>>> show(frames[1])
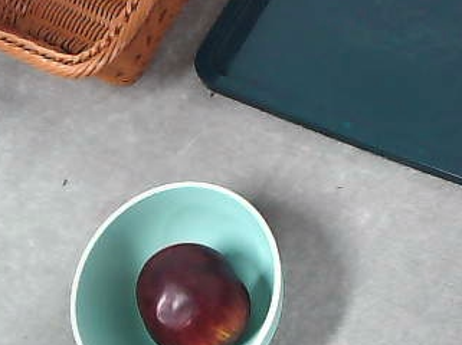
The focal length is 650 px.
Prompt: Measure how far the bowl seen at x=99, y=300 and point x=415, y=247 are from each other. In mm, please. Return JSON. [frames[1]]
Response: {"result_mm": 182}

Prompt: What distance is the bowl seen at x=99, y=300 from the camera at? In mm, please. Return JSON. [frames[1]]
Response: {"result_mm": 373}

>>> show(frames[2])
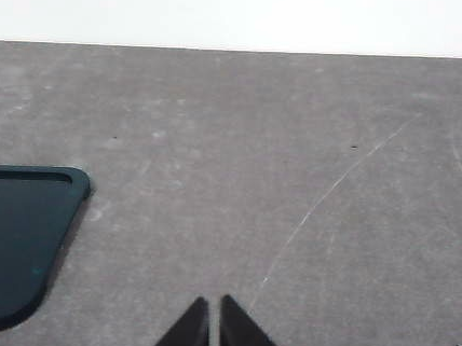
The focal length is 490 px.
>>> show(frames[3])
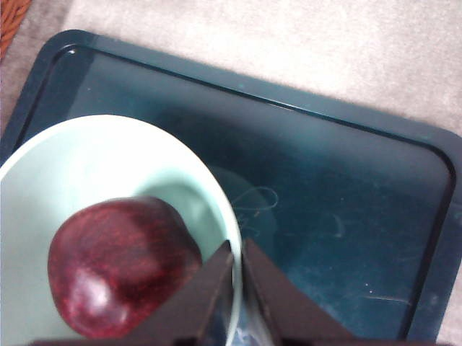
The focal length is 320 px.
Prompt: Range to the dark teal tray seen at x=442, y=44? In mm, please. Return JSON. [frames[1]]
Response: {"result_mm": 405}

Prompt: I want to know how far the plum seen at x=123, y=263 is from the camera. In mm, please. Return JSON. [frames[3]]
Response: {"result_mm": 121}

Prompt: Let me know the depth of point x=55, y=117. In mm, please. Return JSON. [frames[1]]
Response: {"result_mm": 493}

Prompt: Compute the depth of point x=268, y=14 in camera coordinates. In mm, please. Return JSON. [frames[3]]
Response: {"result_mm": 195}

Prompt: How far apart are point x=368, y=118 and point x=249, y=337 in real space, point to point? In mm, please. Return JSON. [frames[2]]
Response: {"result_mm": 456}

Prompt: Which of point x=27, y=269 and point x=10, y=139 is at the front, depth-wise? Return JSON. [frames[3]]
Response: {"result": "point x=27, y=269"}

